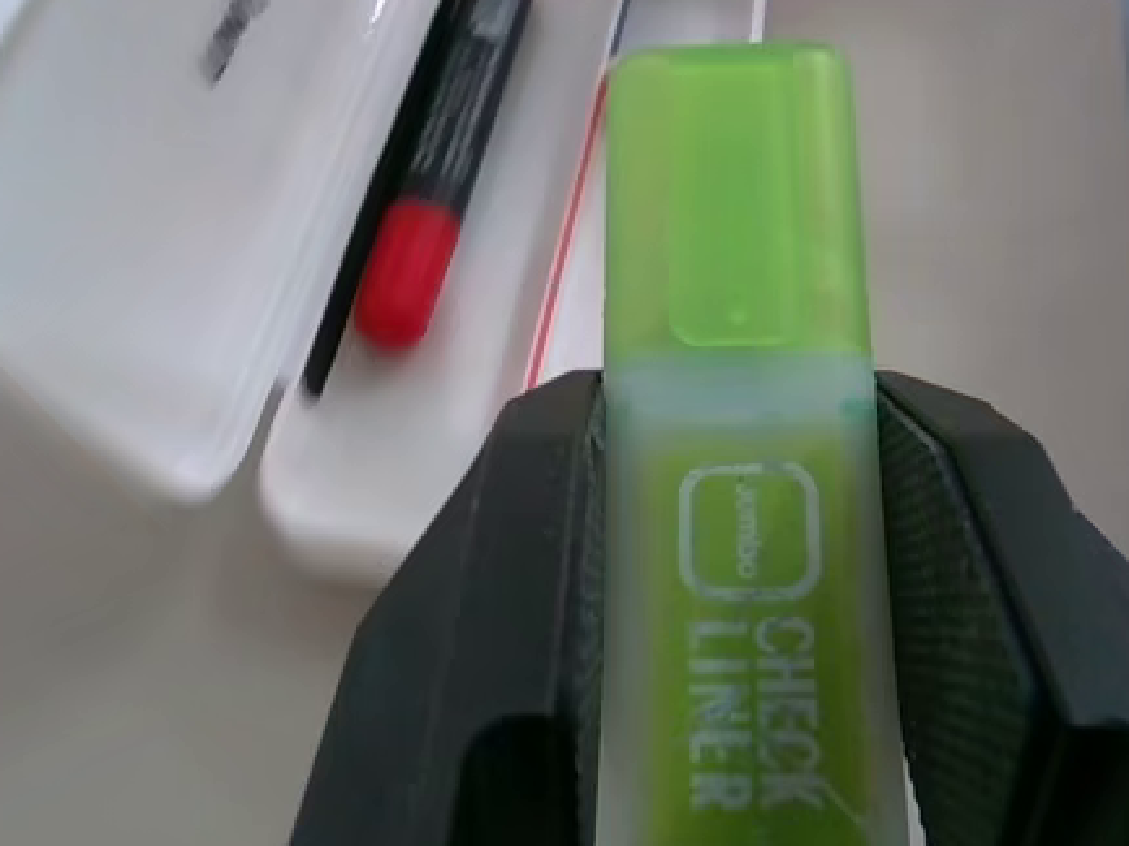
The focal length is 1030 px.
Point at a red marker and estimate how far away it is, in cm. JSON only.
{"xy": [417, 240], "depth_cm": 22.8}
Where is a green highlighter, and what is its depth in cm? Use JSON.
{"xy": [753, 769], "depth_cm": 7.8}
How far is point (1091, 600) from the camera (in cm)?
6.2
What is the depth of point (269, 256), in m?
0.232
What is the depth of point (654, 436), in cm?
8.7
